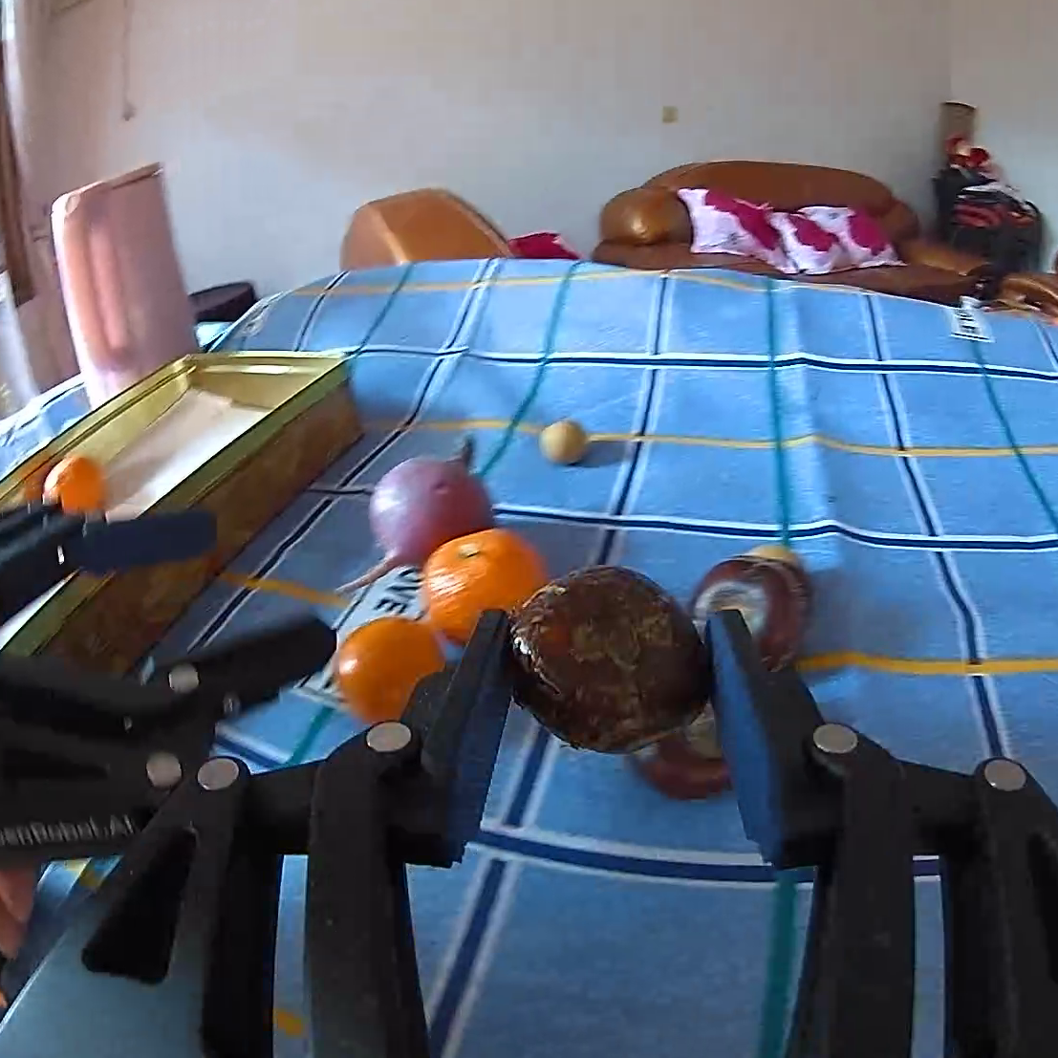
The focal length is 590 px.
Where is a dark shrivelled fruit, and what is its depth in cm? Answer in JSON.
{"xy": [612, 667], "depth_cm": 10.4}
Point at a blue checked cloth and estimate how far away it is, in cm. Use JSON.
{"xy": [1016, 507], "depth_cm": 25.4}
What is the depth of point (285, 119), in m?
1.822
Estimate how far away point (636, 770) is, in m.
0.156
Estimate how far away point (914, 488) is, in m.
0.278
